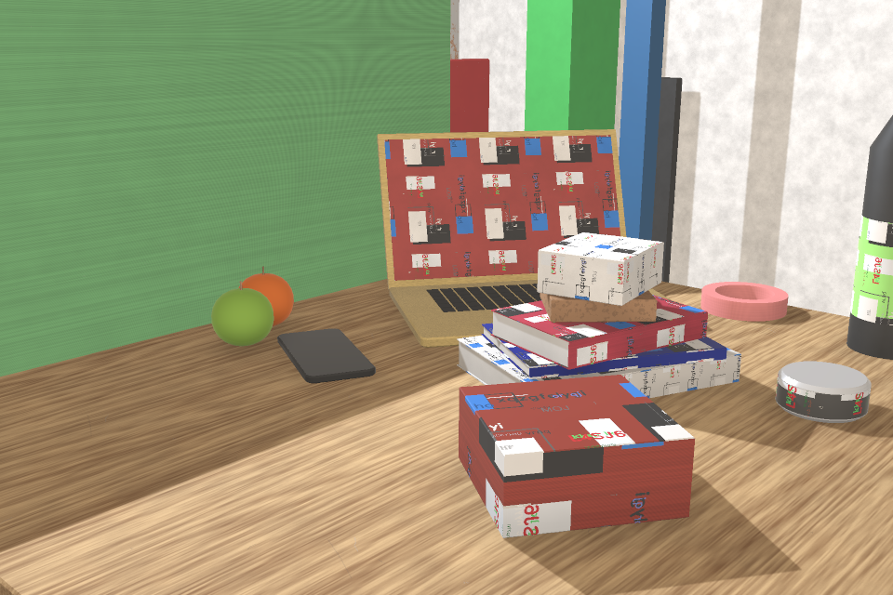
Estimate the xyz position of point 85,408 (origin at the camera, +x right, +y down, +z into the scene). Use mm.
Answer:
(-353, 109, 934)

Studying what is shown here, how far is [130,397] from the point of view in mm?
963

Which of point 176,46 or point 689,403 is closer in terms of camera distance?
point 689,403

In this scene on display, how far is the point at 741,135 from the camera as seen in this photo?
11.611ft

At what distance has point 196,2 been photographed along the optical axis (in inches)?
49.25

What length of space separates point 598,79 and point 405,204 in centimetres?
222.7

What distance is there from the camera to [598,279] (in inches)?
37.42

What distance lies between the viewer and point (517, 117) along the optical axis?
4259mm

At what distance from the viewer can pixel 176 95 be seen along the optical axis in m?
1.253

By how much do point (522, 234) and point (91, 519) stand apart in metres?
0.805

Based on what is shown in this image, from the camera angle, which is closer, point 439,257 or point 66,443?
point 66,443

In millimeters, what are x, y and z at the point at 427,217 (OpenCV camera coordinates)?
(-27, -114, 1358)

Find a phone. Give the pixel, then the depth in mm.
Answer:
(325, 355), 1064 mm

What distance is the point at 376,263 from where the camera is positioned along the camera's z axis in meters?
1.584

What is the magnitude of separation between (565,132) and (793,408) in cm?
63.0

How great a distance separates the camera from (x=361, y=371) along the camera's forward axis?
1.017 meters

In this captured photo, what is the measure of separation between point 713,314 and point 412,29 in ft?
2.227

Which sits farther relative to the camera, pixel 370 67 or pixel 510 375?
pixel 370 67
